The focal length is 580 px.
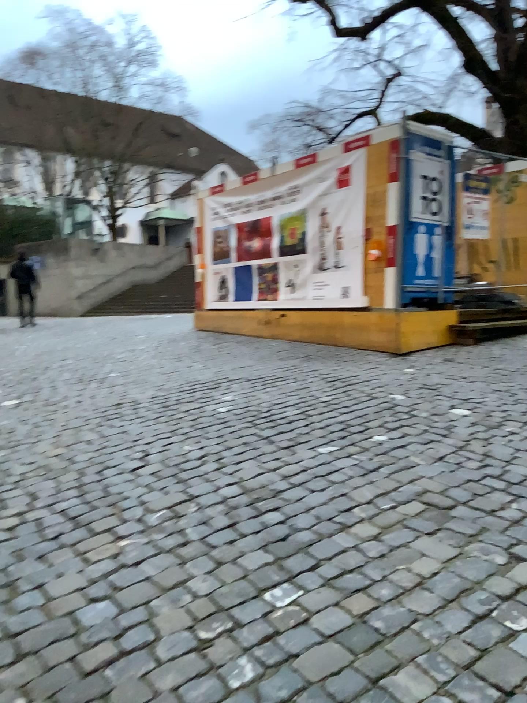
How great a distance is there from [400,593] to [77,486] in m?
1.93

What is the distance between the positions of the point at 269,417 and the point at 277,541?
1.93 metres

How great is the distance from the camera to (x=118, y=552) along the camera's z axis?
2553 millimetres

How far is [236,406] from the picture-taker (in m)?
4.84

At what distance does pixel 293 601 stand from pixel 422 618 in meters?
0.46

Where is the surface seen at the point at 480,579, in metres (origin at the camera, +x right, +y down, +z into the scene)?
(0.84, 0.91, 2.25)

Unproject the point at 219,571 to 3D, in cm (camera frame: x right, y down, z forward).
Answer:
(-17, 92, 237)

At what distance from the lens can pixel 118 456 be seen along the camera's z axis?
376 centimetres

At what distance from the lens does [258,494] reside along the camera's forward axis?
3.09 meters

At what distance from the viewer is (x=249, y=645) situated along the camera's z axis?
1.92 m

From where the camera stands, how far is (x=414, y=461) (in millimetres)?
3484

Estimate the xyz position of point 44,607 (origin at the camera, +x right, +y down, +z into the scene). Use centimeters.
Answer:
(-82, 98, 218)

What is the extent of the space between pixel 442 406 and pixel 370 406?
555 mm

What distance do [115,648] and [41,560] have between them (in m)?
0.75

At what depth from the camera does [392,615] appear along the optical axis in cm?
205

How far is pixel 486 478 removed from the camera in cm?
320

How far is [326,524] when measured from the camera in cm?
274
